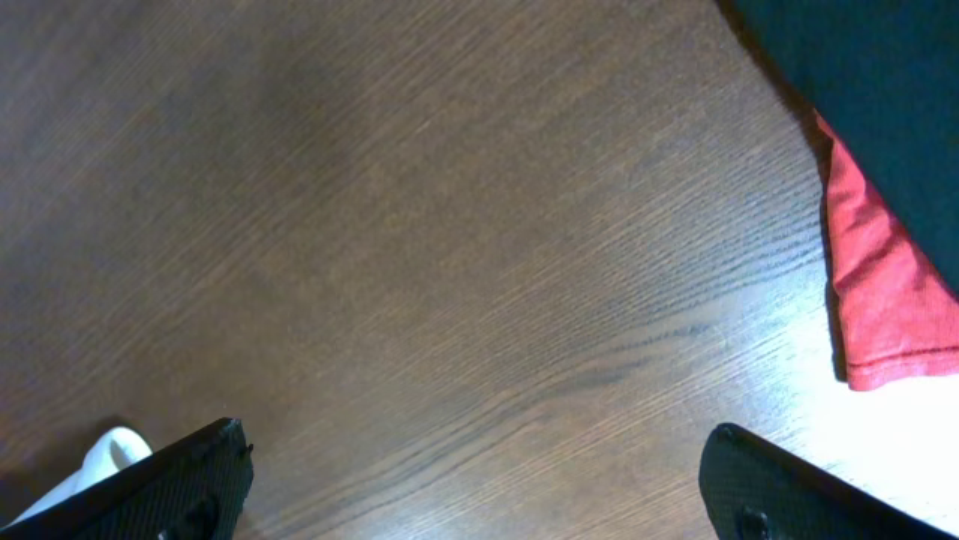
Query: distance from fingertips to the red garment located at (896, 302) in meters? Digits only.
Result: 0.238
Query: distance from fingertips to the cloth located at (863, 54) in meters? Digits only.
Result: 0.232
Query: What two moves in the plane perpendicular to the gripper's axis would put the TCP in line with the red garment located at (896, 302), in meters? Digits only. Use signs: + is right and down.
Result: [0.197, 0.037]
